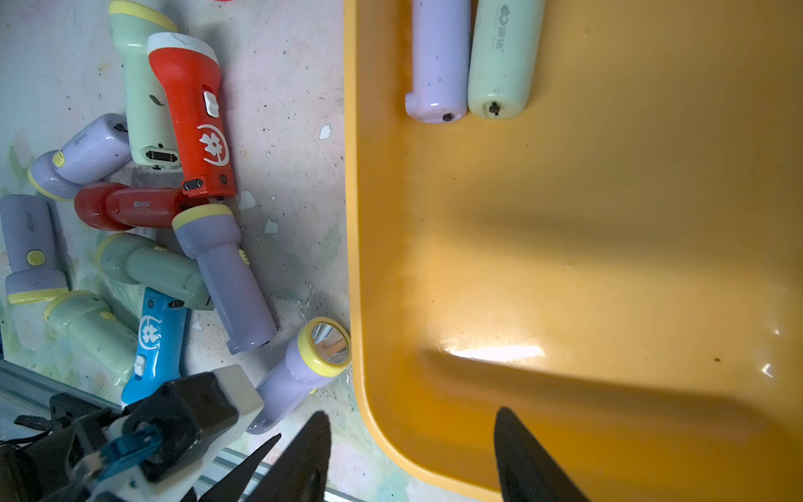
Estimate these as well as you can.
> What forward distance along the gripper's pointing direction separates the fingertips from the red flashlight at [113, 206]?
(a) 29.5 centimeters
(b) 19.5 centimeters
b
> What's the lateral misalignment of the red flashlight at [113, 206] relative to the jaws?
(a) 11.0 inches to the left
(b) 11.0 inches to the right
a
